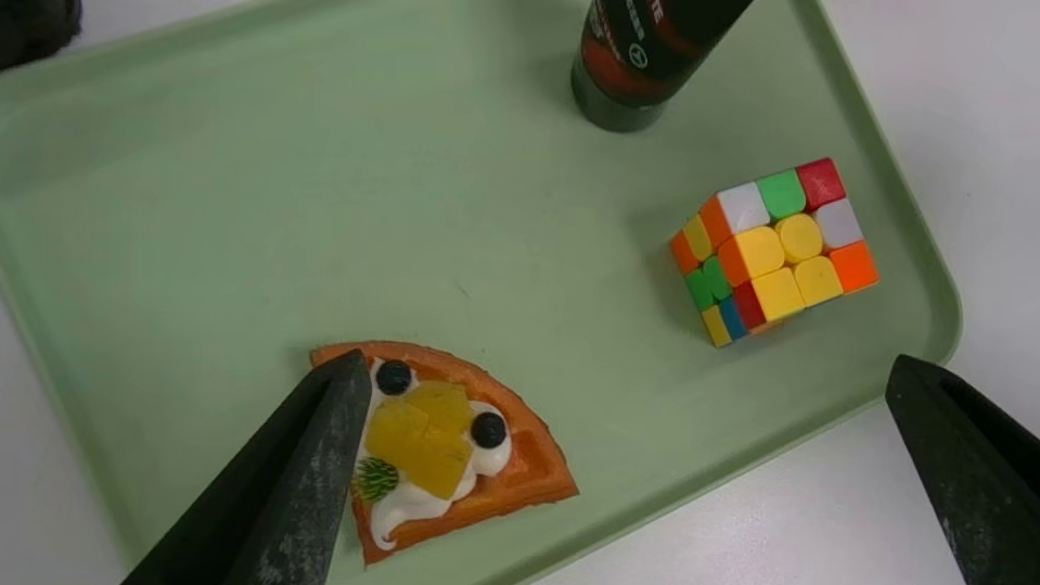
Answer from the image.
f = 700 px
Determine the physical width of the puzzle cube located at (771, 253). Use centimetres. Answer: 7.5 cm
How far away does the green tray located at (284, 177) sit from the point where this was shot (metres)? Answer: 0.294 m
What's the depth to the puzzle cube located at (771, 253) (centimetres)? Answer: 27.4 cm
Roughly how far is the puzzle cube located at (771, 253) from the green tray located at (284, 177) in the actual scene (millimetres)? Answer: 204 mm
